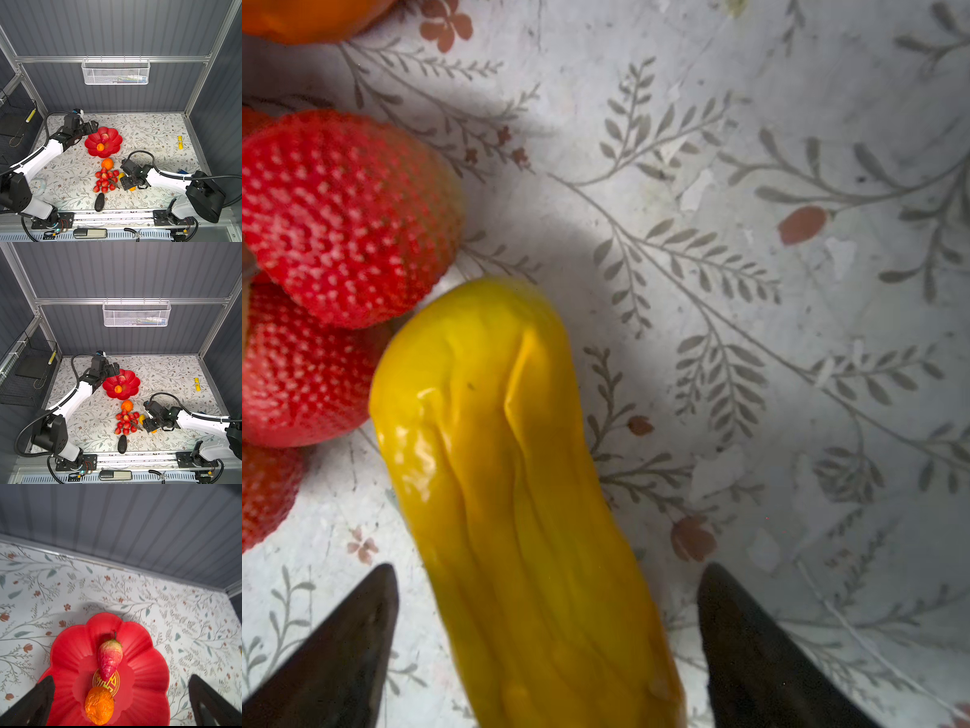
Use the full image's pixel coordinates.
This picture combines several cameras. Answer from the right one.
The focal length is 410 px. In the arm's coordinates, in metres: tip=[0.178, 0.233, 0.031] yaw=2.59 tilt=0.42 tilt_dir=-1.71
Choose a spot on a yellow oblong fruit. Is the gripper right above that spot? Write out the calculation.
Yellow oblong fruit: at (524, 492)
Going straight down, the gripper lands at: (545, 587)
Error right in the picture ~ -0.001 m
Error up in the picture ~ 0.029 m
Picture right, in the arm's axes = (cos(yaw), sin(yaw)) = (cos(2.59), sin(2.59)) = (-0.852, 0.524)
Picture up, in the arm's axes = (-sin(yaw), cos(yaw)) = (-0.524, -0.852)
Move = error right * picture right + error up * picture up = -0.001 * (-0.852, 0.524) + 0.029 * (-0.524, -0.852) = (-0.014, -0.025) m
Target = tip + move = (0.178, 0.233) + (-0.014, -0.025) = (0.164, 0.208) m
Distance to move = sqrt((-0.014)**2 + (-0.025)**2) = 0.029 m
Lined up (within 0.02 m)? 0.029 >= 0.02, so no
